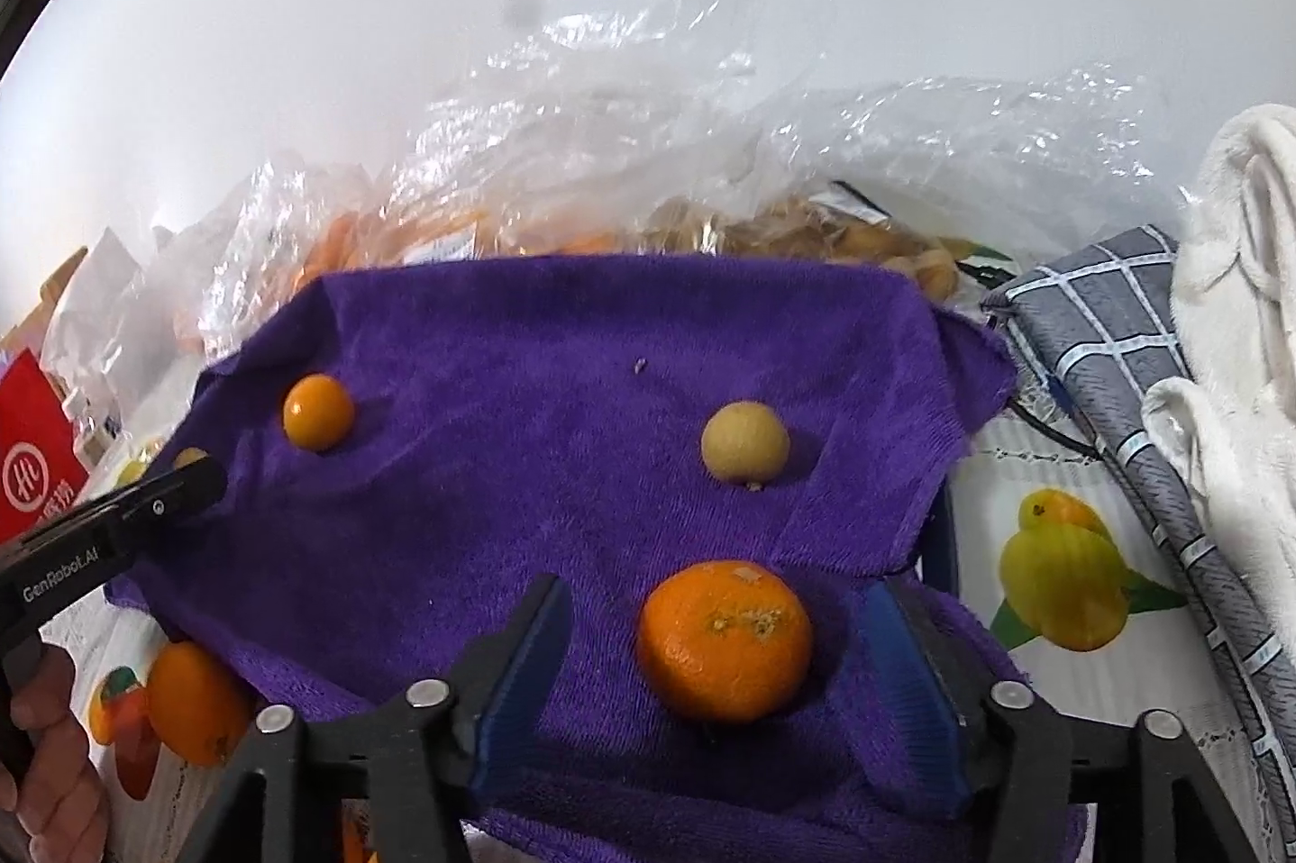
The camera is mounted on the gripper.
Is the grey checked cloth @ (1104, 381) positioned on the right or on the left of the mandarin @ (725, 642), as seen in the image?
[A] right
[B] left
[A] right

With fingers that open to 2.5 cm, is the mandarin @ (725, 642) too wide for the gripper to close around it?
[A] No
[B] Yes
[B] Yes

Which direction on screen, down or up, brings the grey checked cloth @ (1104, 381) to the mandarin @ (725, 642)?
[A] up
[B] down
[B] down

